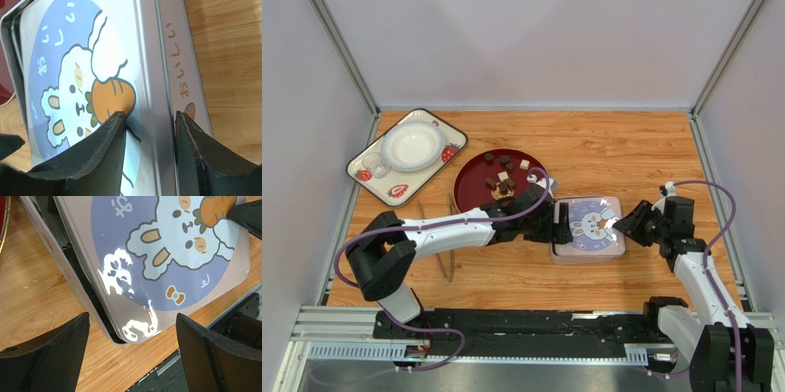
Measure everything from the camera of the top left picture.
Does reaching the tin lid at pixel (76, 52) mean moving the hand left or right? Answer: Easy: left.
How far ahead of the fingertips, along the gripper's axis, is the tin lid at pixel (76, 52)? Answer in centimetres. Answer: Around 5 centimetres forward.
